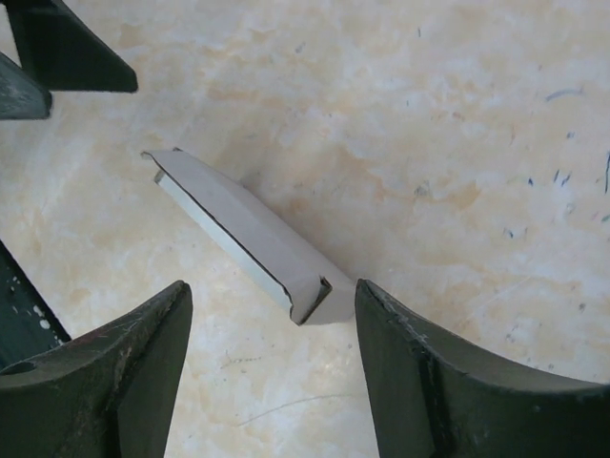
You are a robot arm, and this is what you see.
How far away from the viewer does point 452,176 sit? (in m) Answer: 0.270 m
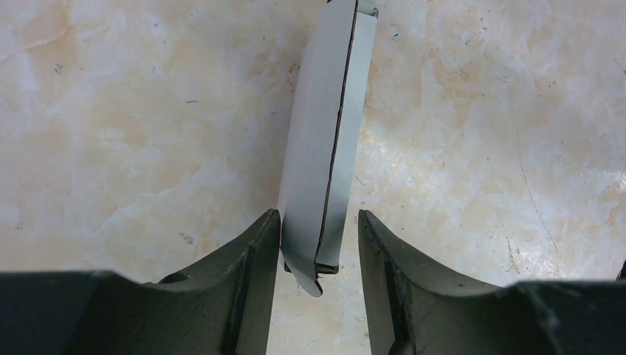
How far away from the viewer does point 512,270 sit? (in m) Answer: 0.251 m
